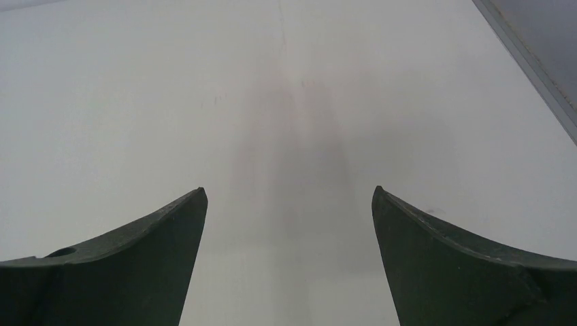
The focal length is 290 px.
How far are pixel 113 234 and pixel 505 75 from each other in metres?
0.342

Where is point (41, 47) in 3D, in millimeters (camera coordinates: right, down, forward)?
(-334, -156, 389)

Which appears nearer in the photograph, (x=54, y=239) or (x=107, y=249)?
(x=107, y=249)

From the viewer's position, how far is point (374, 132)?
26.4 cm

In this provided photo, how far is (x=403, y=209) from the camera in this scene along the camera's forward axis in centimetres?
11.3

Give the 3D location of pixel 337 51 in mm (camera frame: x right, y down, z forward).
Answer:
(51, -122, 321)

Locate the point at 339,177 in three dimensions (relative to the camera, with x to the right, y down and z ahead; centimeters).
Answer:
(4.1, 1.2, 24.7)

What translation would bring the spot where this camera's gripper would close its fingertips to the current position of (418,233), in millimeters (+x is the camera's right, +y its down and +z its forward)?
(43, 6, -54)

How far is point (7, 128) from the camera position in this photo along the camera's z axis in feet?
1.053

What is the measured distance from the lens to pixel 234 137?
0.280 m

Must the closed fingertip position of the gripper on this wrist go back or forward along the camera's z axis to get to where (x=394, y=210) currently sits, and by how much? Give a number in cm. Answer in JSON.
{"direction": "back", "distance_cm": 3.1}

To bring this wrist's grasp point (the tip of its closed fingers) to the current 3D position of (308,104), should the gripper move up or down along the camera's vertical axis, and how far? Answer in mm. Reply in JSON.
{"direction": "up", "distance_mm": 74}

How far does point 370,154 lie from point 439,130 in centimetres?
6.6

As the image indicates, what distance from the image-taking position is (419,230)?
95 mm

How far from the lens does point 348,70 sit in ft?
1.003

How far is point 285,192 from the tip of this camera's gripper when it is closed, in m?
0.096

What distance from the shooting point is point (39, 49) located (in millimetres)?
387

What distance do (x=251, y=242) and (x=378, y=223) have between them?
4.70 inches

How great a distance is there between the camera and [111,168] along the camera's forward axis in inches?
10.97

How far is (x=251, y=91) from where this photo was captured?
1.005 ft

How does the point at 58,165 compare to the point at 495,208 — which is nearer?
the point at 495,208

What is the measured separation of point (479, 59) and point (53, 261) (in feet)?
1.173

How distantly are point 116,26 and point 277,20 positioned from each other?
8.78 inches

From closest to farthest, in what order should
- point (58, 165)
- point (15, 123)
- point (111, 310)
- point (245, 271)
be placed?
point (111, 310), point (245, 271), point (58, 165), point (15, 123)

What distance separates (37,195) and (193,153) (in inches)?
5.99

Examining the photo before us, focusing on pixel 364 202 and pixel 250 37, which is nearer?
pixel 364 202

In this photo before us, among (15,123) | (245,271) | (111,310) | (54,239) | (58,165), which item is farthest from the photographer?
(15,123)
